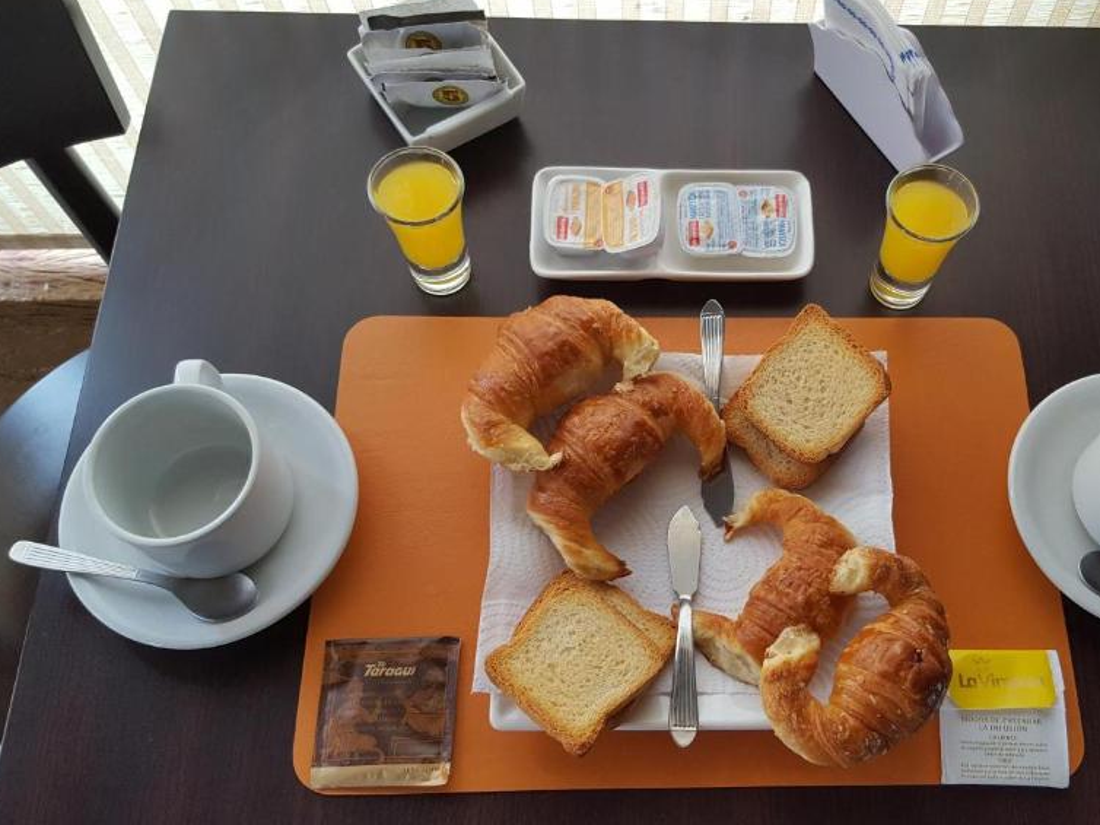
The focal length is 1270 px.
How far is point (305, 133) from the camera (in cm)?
86.5
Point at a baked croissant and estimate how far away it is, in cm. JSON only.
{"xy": [864, 668], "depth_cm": 65.4}
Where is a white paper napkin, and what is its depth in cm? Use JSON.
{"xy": [651, 523], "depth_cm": 73.1}
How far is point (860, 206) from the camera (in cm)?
85.0
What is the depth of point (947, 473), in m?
0.767
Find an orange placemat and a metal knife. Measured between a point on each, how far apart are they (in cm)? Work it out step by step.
Orange placemat: pixel (447, 539), depth ≈ 74.0 cm
Metal knife: pixel (684, 635), depth ≈ 68.6 cm
Difference across the image ≈ 14.5 cm
Depth difference = 74.0 − 68.6 = 5.4 cm
Distance = √(difference across the image² + depth difference²) = √(14.5² + 5.4²) = 15.5 cm
